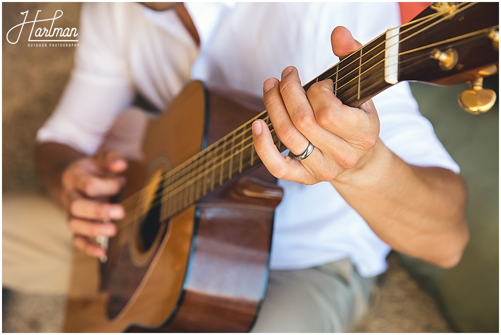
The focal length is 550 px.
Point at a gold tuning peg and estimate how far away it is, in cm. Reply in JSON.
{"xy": [477, 97], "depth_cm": 37.5}
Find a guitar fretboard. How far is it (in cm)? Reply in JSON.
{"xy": [241, 145], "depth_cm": 50.1}
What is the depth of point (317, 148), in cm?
42.4
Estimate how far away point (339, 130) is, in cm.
40.3
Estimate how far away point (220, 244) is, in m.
0.585
